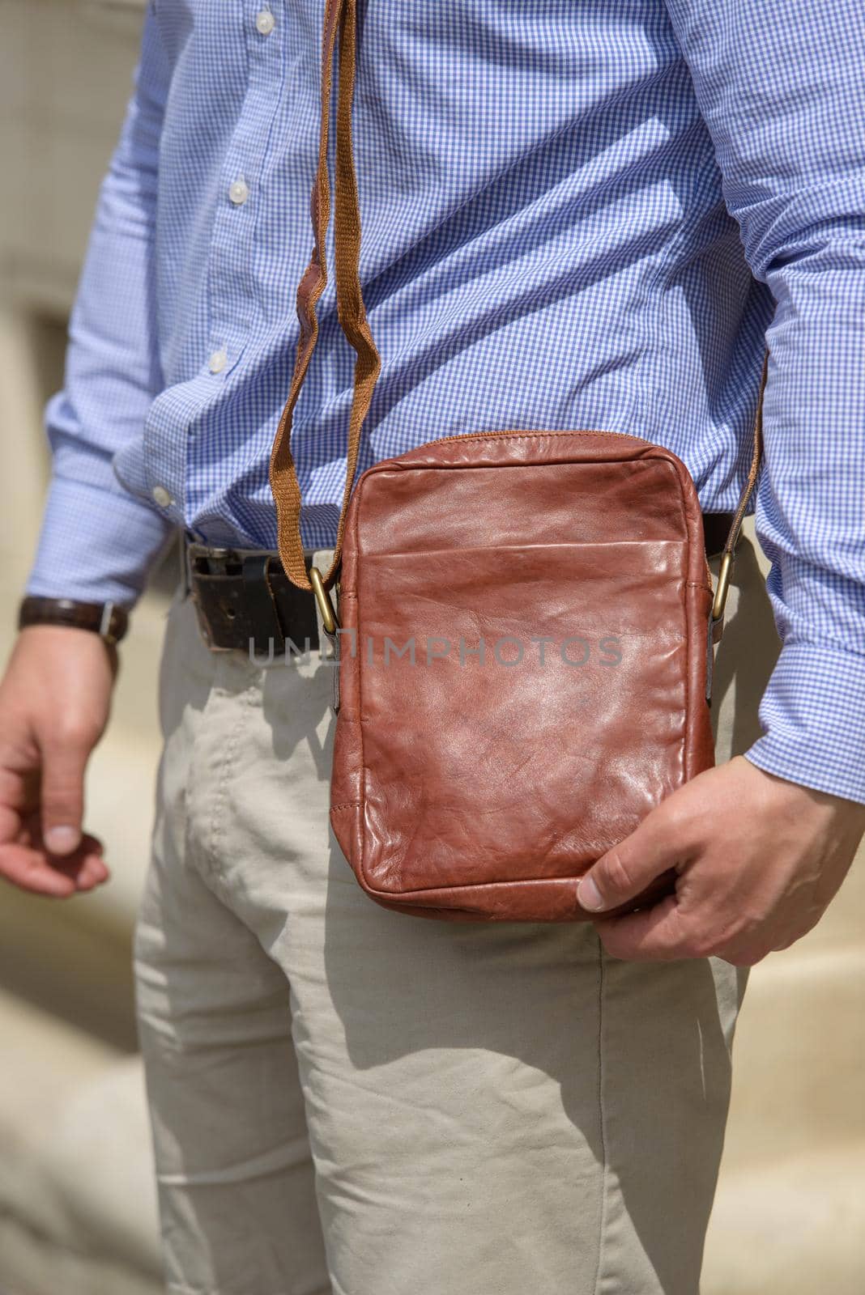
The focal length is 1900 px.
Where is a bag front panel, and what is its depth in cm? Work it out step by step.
Pixel: (513, 667)
Opposite edges: (432, 900), (590, 442)
Span in the image = √((590 − 432)² + (900 − 442)²) = 484 px
True span ≈ 24.5 cm
Distance = focal length × true span ÷ span in the image = 1900 × 24.5 ÷ 484 = 96.2 cm
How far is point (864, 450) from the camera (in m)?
0.903
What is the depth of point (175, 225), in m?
1.127
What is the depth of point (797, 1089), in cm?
141.2
